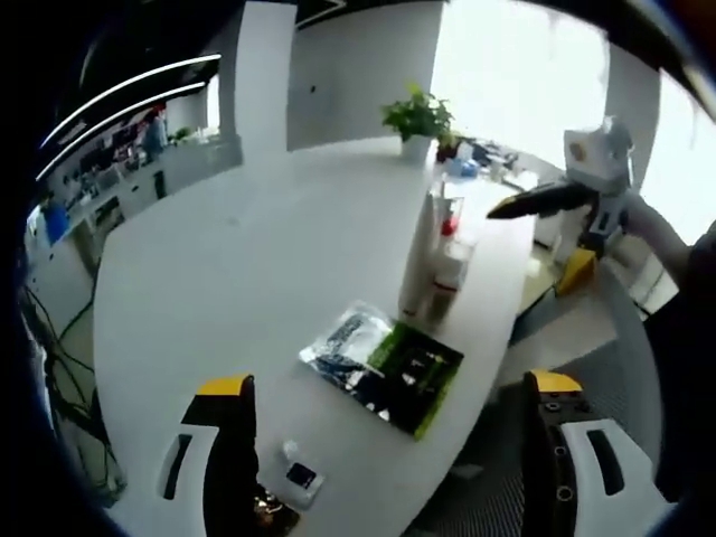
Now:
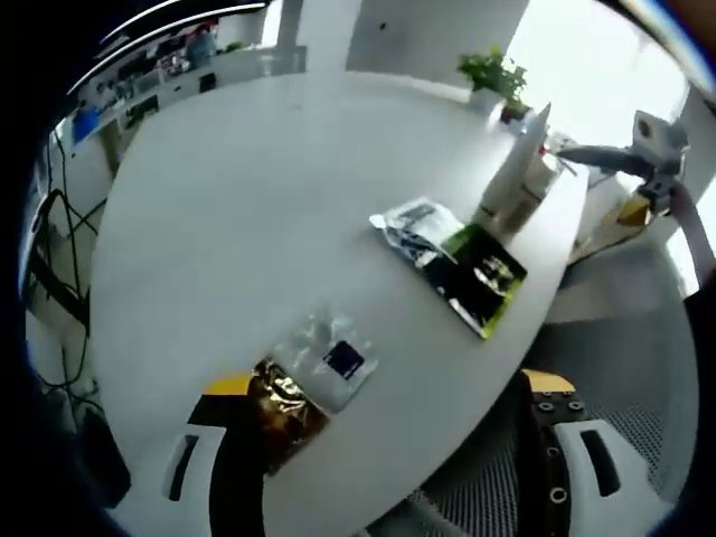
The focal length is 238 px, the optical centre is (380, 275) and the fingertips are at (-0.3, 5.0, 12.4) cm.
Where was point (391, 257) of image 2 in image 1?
[323, 385]
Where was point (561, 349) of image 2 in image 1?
[516, 413]
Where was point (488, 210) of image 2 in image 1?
[407, 311]
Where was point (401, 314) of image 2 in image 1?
[338, 436]
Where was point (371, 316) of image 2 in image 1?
[314, 441]
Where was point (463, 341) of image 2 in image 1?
[398, 448]
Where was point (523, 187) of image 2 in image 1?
[432, 282]
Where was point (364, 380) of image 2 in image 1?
[318, 489]
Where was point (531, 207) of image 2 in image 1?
[450, 296]
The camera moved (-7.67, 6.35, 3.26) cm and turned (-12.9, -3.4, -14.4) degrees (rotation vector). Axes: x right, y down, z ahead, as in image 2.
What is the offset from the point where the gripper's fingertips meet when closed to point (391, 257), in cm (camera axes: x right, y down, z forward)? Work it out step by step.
In image 1: (323, 385)
Lens distortion: too large to triangulate
Estimated depth ≈ 21.8 cm
Right of the camera = (x − centre x) × depth / focal length = (391 − 380) × 21.8 / 238 = 1.0 cm
Down from the camera = (y − centre y) × depth / focal length = (257 − 275) × 21.8 / 238 = -1.6 cm
From the fingertips = (right, down, depth) − fingertips = (1.0, -1.6, 21.8) − (-0.3, 5.0, 12.4) = (1.3, -6.6, 9.4) cm
Between the fingers? no
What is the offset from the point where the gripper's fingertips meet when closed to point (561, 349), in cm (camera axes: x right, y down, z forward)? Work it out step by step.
In image 1: (516, 413)
Lens distortion: too large to triangulate
Estimated depth ≈ 19.1 cm
Right of the camera ≈ 19.3 cm
Down from the camera ≈ 7.9 cm
From the fingertips = (right, down, depth) − fingertips = (19.3, 7.9, 19.1) − (-0.3, 5.0, 12.4) = (19.6, 2.9, 6.7) cm
Between the fingers? no
